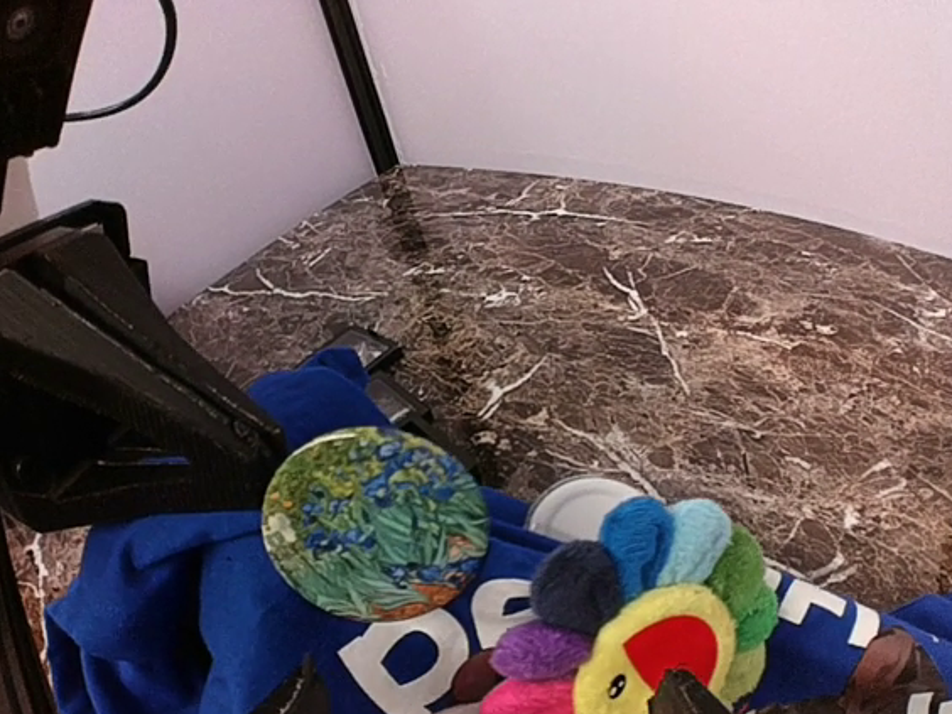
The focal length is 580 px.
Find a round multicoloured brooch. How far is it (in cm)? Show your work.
Location: (373, 513)
Edges: (264, 524), (488, 524)
Span in pixels = 488 - 264 = 224 px
Real span ≈ 4.3 cm
Distance = focal length * real span / span in pixels = 580 * 4.3 / 224 = 11.1 cm
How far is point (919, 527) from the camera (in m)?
0.247
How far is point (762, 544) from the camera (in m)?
0.269
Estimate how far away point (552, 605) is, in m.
0.106
